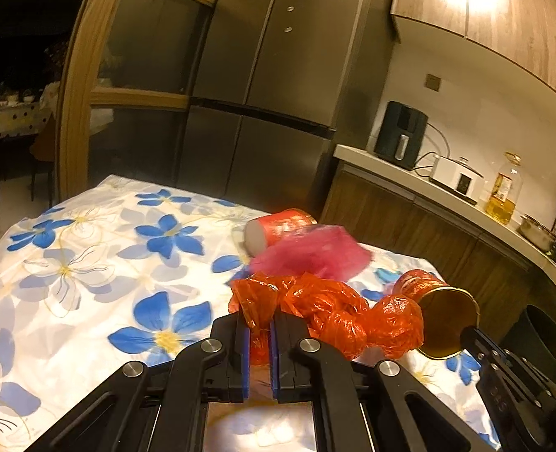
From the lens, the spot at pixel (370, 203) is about 35.6 inches away.
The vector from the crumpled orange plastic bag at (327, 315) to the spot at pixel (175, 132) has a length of 51.5 inches.
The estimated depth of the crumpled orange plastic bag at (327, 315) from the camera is 4.6 inches.
